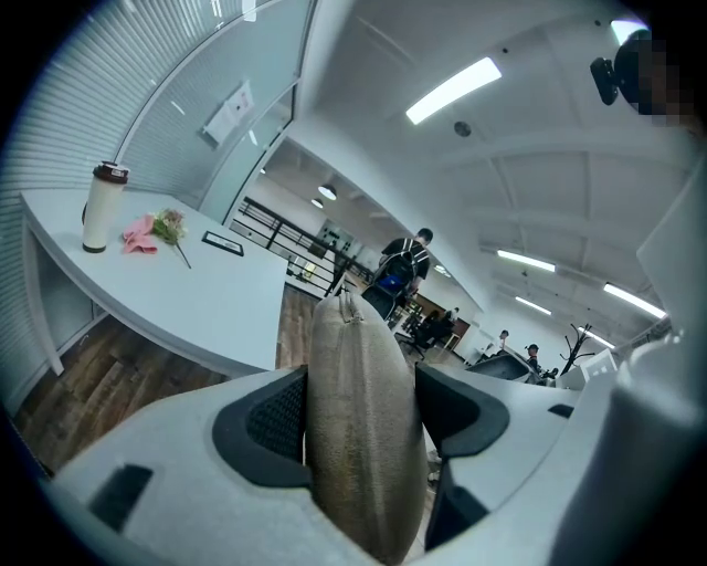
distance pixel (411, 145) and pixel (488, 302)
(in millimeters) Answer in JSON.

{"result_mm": 6042}

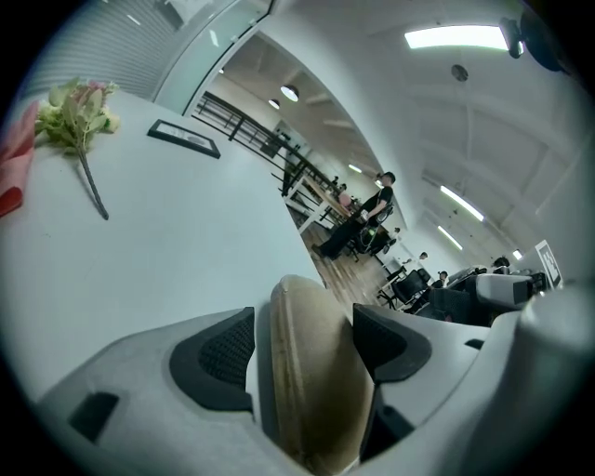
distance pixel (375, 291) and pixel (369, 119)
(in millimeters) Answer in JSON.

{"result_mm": 3595}

